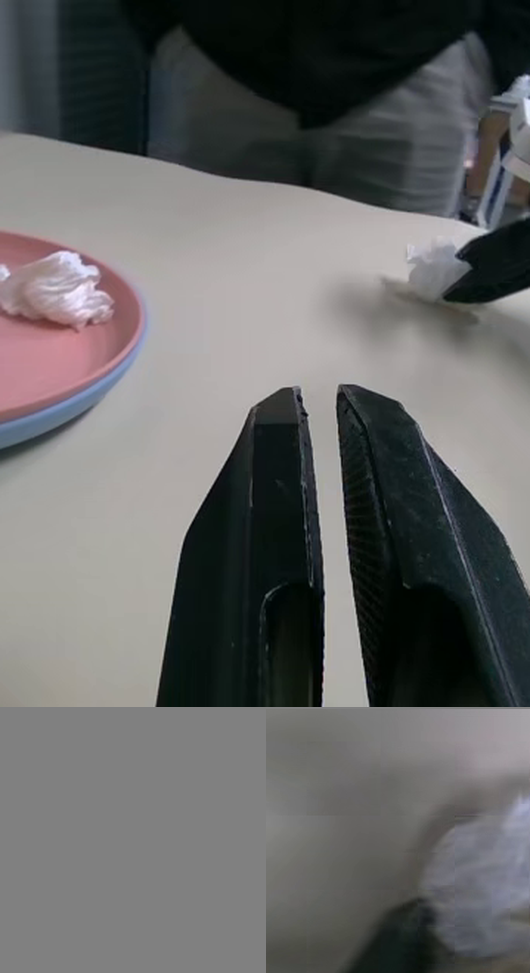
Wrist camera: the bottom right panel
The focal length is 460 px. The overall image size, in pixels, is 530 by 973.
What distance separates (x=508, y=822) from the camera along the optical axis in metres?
0.097

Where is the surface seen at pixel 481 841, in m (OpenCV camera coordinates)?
(0.018, 0.000, 0.097)

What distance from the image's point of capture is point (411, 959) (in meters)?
0.075

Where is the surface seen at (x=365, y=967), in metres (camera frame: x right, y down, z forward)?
(-0.005, 0.020, 0.072)

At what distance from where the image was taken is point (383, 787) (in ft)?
0.413

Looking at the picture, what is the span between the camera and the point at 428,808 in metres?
0.125

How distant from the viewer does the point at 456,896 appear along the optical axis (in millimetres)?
93

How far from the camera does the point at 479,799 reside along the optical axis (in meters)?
0.128

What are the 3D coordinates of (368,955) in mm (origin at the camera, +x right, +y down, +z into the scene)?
(-5, 19, 74)

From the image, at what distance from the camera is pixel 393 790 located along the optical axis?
0.126m

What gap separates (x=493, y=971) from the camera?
92 mm

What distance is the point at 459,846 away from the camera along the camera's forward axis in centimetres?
9.8
